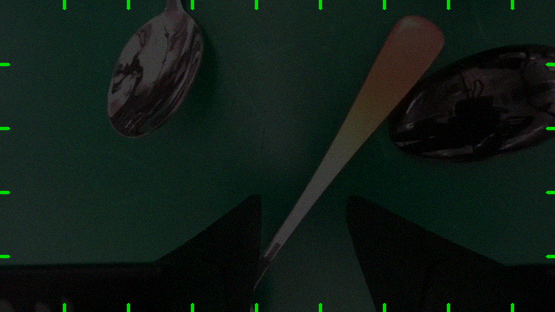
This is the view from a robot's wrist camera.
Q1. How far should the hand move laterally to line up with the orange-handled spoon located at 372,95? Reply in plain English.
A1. 0.02 m right, more or less.

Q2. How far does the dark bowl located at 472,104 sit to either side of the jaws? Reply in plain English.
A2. My estimate is 0.04 m right.

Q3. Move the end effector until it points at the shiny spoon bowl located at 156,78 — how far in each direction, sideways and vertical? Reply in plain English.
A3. The move is 0.05 m left and 0.05 m up.

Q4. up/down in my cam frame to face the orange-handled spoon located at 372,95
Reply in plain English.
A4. Direction: up.

